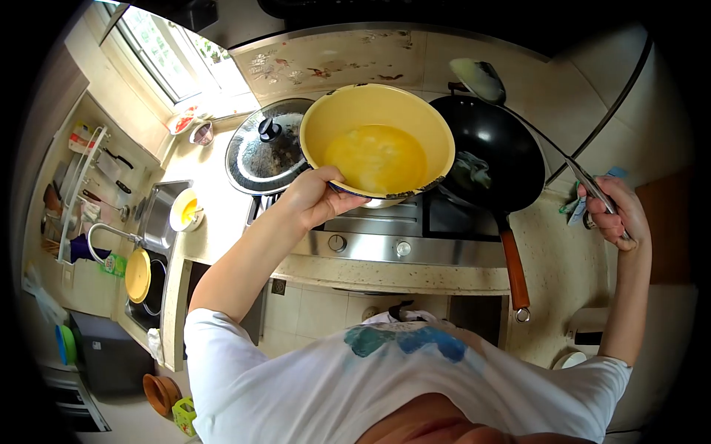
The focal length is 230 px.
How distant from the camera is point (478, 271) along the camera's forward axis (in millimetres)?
521

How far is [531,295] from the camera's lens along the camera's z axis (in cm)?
47.6

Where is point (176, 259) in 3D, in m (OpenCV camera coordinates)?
(-0.671, 0.111, 0.637)

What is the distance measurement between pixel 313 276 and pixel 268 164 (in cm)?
29.7

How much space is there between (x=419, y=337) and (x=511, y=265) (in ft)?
0.654

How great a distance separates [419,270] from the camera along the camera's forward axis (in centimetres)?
54.6

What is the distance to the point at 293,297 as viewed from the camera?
138.6 cm

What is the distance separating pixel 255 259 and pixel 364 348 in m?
0.177

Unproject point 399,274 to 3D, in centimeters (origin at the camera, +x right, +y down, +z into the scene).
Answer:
(9.9, 11.0, 54.6)

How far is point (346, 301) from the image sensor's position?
1.339 meters

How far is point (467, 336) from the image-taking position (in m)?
0.289

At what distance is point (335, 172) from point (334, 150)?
0.534 feet

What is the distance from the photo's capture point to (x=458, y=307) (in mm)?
1089

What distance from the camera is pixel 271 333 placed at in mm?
1329

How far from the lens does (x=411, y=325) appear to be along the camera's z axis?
1.183 feet

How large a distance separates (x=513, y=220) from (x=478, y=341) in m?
0.439

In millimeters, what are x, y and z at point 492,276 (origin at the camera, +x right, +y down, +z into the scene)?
(350, 123, 513)
